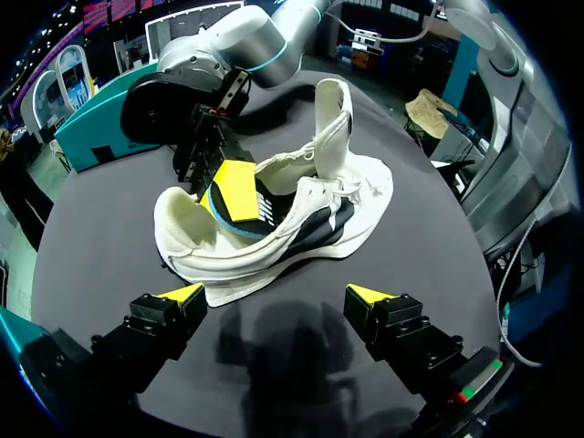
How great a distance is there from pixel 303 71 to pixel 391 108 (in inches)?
96.65

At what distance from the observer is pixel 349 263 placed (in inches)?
8.40

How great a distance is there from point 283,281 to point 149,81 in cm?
22.8

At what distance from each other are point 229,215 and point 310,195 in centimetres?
6.0

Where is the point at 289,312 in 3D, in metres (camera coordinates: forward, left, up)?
(0.179, -0.004, -0.095)

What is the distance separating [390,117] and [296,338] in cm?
60.6

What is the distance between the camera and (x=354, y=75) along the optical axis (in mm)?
3179

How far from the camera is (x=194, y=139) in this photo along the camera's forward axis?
14.6cm

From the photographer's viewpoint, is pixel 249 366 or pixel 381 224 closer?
pixel 249 366

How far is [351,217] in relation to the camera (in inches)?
7.47

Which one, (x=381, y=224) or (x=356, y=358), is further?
(x=381, y=224)

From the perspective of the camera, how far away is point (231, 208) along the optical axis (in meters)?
0.12

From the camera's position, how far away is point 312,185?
5.58 inches

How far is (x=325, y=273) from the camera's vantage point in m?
0.20

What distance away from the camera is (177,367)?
0.13 metres

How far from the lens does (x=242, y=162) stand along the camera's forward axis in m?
0.12

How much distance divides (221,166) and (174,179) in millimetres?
198

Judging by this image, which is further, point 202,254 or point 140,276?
point 140,276

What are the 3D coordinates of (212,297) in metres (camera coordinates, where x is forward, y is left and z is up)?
(0.168, 0.071, -0.077)

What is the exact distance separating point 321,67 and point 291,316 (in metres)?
4.67

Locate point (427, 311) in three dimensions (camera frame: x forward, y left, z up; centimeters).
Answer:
(17.8, -18.5, -12.1)

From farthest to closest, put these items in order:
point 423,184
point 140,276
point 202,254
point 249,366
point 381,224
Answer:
point 423,184 → point 381,224 → point 140,276 → point 249,366 → point 202,254

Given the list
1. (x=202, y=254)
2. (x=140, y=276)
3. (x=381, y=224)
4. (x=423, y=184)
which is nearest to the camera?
(x=202, y=254)
